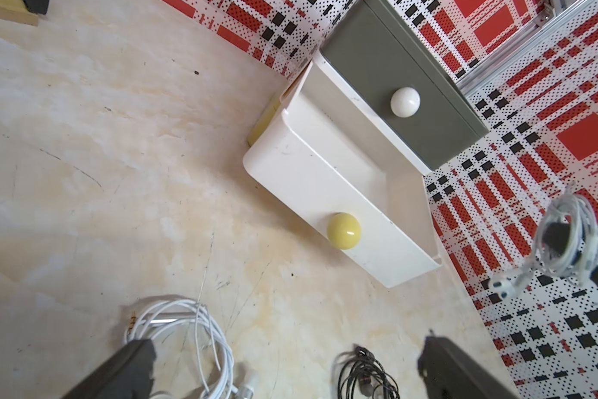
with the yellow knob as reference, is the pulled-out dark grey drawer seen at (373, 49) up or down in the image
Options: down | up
up
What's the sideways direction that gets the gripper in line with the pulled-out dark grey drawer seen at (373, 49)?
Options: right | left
right
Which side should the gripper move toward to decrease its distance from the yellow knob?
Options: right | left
right
